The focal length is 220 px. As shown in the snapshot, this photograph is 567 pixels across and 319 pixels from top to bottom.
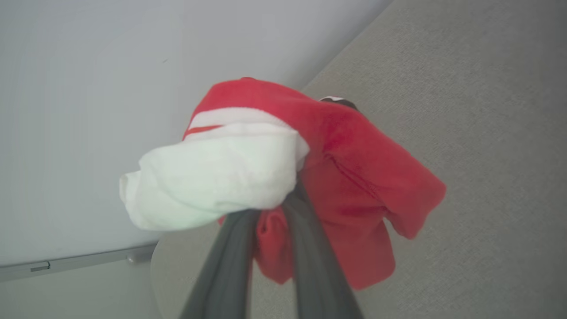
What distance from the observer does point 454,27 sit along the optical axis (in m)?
0.340

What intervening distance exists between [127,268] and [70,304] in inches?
6.63

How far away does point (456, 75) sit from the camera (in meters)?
0.316

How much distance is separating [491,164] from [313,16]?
41.1 cm

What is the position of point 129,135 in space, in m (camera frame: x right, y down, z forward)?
(-0.286, -0.031, 0.396)

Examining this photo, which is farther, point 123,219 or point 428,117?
point 123,219

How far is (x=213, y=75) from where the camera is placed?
1.357ft

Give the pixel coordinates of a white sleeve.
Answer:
[212, 181]

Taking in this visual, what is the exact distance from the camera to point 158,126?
419 mm

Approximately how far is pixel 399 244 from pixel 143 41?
45.7 cm

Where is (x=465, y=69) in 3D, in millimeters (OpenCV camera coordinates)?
(274, -124, 313)

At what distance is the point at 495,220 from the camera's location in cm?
25.4

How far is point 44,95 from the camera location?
278 millimetres

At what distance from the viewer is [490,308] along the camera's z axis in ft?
0.776

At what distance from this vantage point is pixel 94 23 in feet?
0.855

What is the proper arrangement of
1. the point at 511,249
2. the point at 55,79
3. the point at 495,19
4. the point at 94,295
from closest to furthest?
1. the point at 511,249
2. the point at 55,79
3. the point at 495,19
4. the point at 94,295

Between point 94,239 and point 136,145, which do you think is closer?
point 136,145

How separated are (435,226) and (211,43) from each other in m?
0.439
